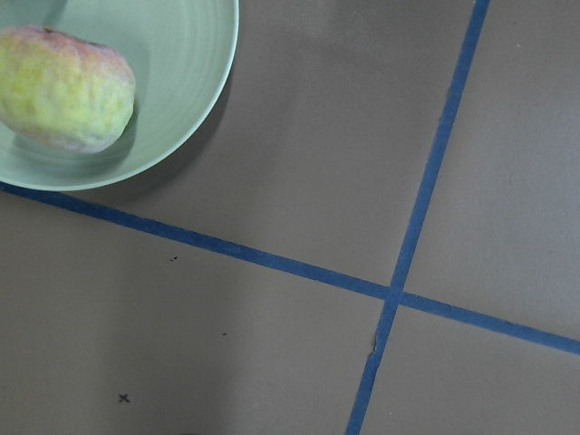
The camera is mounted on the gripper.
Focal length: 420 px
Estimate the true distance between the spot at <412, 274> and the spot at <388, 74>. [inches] About 5.7 inches apart.
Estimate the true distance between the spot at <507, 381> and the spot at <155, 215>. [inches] About 11.3 inches apart.
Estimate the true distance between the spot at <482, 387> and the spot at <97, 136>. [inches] About 12.4 inches apart.
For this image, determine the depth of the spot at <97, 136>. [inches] About 9.7 inches.
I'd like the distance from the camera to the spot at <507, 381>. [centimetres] Depth: 31.1 centimetres.
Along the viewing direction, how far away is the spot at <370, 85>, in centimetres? The depth is 29.9 centimetres.
